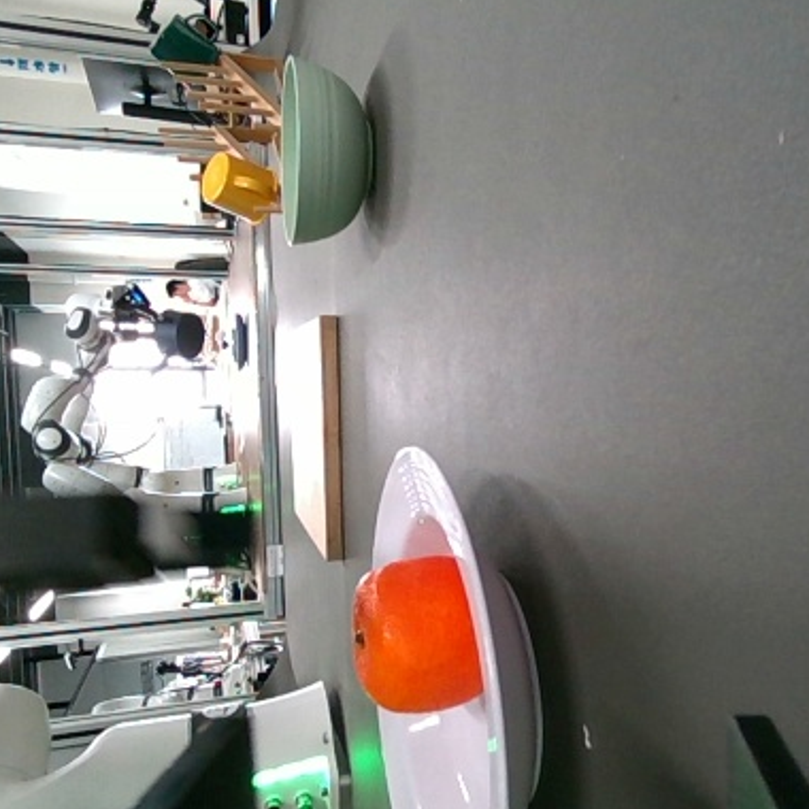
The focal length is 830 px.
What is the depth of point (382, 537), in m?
0.432
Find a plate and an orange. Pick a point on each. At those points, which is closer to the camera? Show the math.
Plate: at (463, 765), depth ≈ 38.2 cm
Orange: at (416, 648), depth ≈ 33.0 cm
Depths: 33.0 < 38.2
Answer: orange
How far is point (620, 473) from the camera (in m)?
0.257
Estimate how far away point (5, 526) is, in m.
0.314
